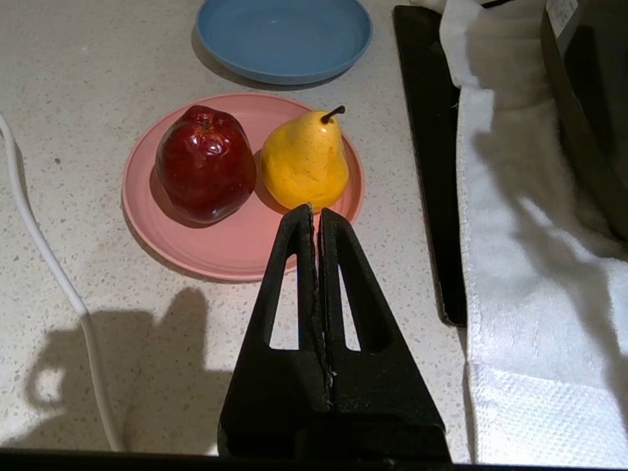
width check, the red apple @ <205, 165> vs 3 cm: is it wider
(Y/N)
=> Y
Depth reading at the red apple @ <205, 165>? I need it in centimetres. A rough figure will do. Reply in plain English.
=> I'd estimate 29 cm.
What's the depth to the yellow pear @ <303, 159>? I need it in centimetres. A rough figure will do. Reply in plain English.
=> The yellow pear @ <303, 159> sits about 32 cm away.
